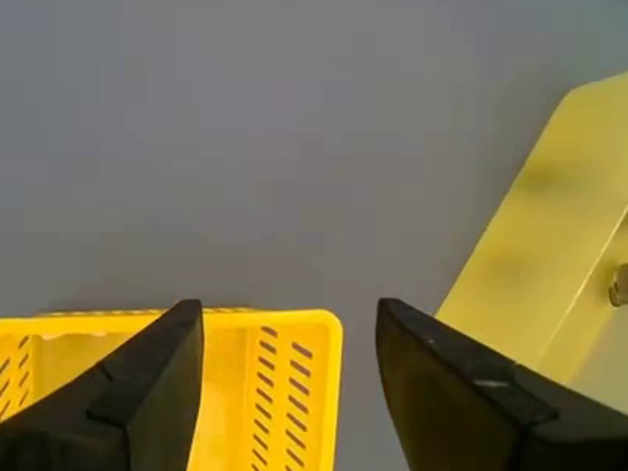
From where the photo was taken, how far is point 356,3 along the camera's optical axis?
0.221m

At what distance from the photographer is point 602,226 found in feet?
0.684

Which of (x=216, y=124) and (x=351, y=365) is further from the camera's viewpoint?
(x=351, y=365)

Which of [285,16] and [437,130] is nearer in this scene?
[285,16]

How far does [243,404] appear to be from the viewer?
22.4cm

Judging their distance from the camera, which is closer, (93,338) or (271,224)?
(93,338)

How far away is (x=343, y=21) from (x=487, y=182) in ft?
0.349

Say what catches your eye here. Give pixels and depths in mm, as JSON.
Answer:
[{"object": "yellow basket", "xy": [281, 402], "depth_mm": 200}]

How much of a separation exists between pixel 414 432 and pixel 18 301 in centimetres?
15.7

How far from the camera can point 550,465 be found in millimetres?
59

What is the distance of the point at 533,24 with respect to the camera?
26.0 cm

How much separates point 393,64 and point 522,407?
0.193 meters

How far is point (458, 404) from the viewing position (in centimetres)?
7.7

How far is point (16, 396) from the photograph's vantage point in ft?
0.520

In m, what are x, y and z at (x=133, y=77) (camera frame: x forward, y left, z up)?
(0.187, 0.069, 0.060)

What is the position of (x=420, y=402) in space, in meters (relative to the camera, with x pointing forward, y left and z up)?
(0.088, -0.017, -0.028)

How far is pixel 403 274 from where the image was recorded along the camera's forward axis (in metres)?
0.250
